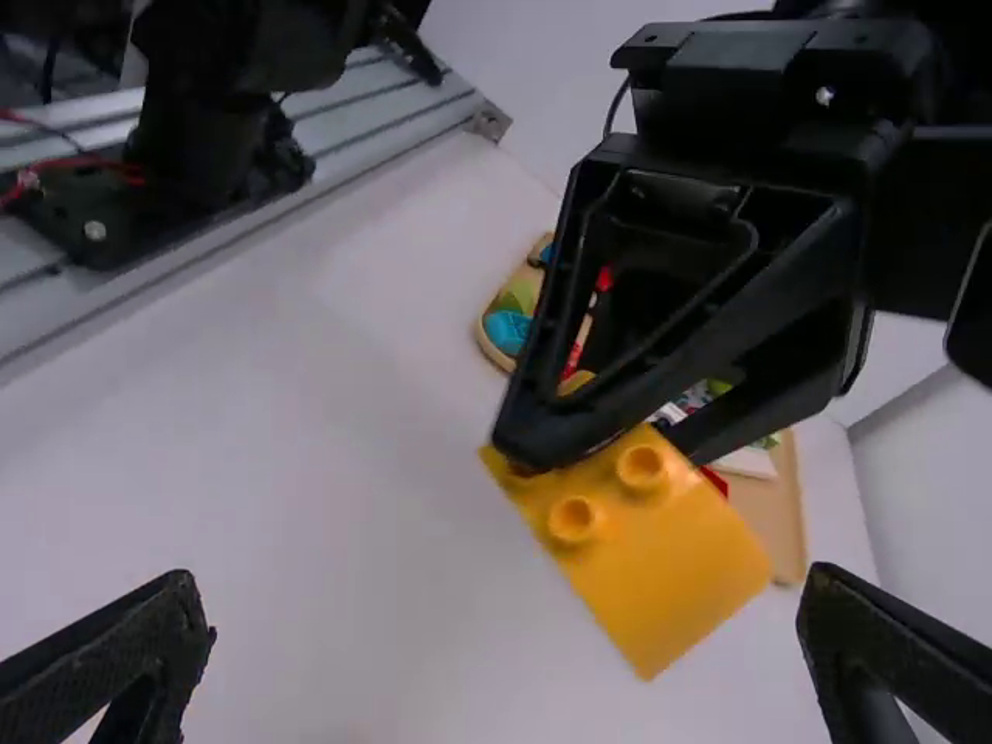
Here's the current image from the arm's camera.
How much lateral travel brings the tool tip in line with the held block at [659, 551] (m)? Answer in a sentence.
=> The left/right gap between the gripper fingers and the held block at [659, 551] measures 0.028 m to the right.
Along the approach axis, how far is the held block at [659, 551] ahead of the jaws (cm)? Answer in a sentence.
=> The axial distance from the jaws to the held block at [659, 551] is 1.4 cm.
